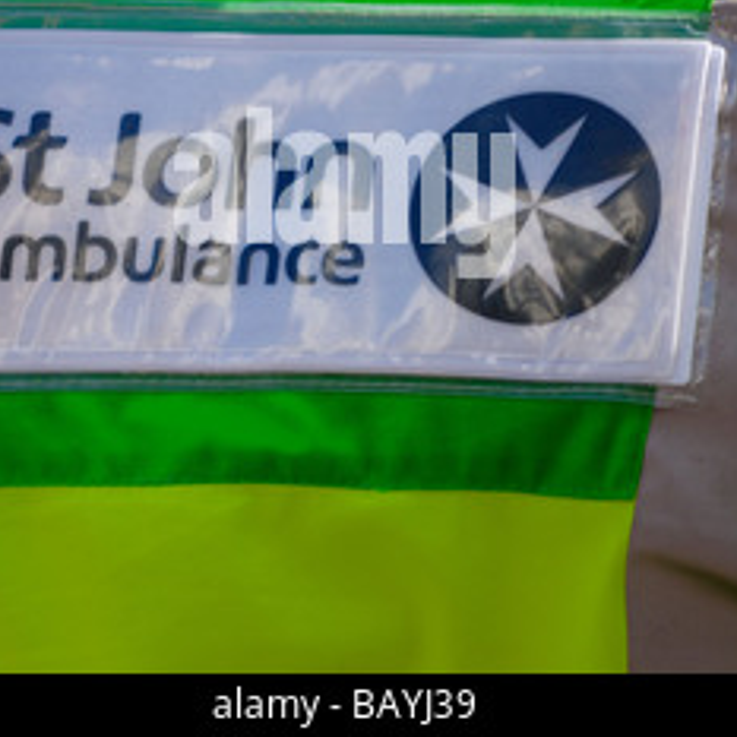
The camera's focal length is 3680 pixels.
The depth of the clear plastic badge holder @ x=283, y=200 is 1.33 m.
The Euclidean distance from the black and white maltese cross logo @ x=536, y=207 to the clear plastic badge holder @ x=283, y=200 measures 0.09 m.
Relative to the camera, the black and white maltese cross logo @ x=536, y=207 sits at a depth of 1.32 m.
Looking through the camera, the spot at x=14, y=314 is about 1.34 m away.
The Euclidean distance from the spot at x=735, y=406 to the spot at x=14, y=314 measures 0.26 m.
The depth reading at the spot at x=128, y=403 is 1.34 m.
